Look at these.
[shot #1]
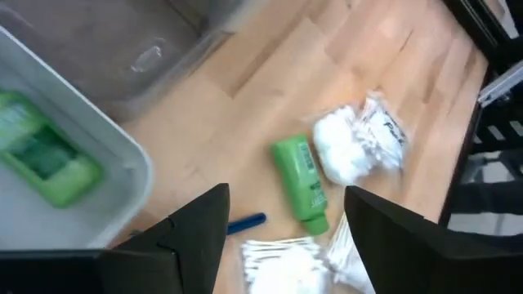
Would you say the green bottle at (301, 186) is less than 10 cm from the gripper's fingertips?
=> No
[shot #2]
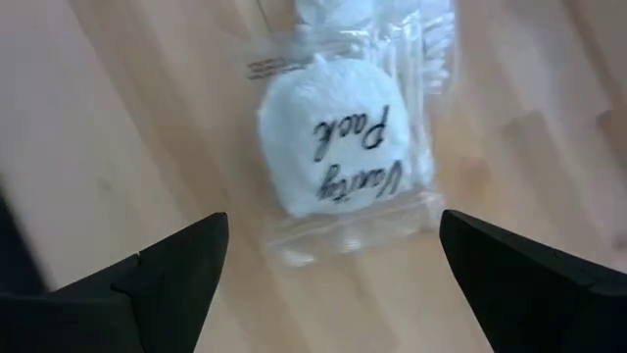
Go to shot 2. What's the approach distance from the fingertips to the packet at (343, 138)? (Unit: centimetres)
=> 4.6 cm
